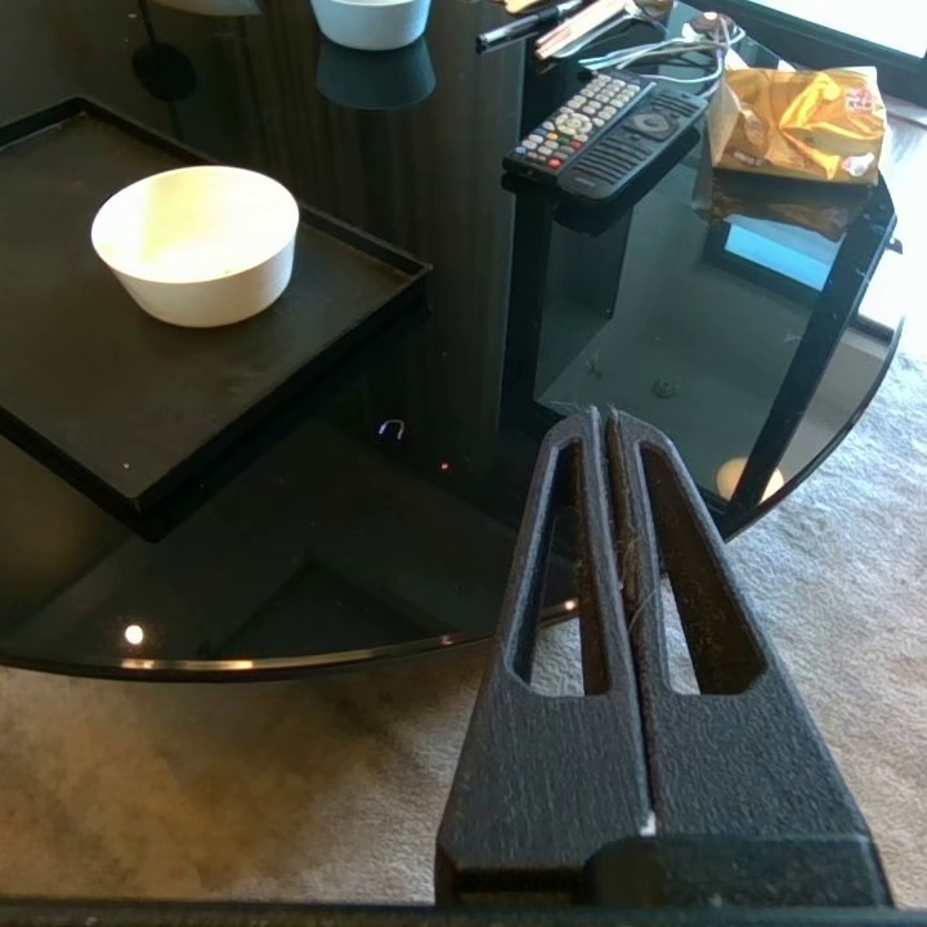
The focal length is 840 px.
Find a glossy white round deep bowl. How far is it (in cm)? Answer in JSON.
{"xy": [196, 227], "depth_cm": 54.7}
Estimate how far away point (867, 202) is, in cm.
65.8
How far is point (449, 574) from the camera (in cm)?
41.4
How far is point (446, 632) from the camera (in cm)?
39.4
